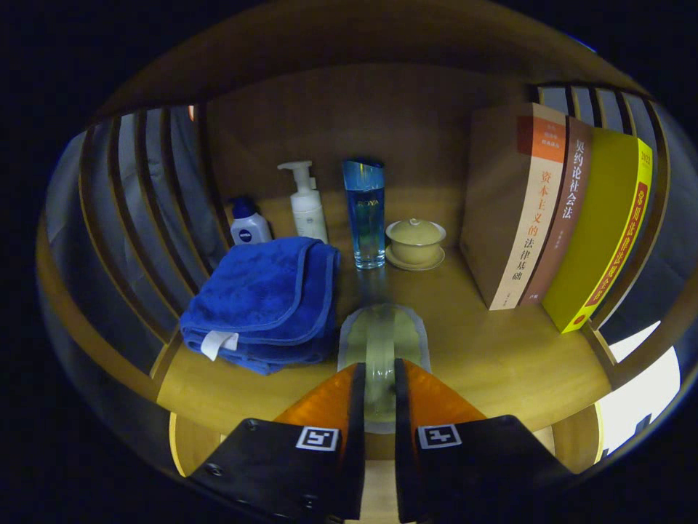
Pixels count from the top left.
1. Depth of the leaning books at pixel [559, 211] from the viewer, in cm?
About 16 cm.
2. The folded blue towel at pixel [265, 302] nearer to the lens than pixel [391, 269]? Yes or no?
Yes.
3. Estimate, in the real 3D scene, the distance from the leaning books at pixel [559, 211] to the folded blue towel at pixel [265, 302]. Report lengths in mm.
About 313 mm.
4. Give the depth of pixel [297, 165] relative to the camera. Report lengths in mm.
About 294 mm.
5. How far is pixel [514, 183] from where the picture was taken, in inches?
About 7 in.
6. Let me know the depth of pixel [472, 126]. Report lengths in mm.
About 251 mm.
